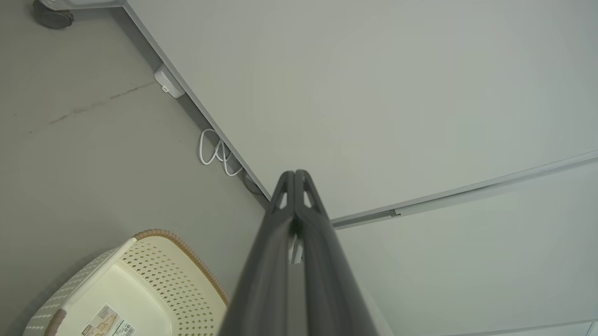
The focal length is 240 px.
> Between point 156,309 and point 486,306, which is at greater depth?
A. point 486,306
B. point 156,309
A.
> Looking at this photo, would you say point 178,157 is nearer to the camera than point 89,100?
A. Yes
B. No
B.
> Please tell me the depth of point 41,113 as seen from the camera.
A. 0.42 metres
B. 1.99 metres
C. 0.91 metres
A.
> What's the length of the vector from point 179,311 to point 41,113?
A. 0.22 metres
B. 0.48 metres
B.
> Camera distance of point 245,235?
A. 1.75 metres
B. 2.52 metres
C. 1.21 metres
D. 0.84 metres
D.
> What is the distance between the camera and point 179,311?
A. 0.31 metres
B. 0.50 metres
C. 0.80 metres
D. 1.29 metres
B.
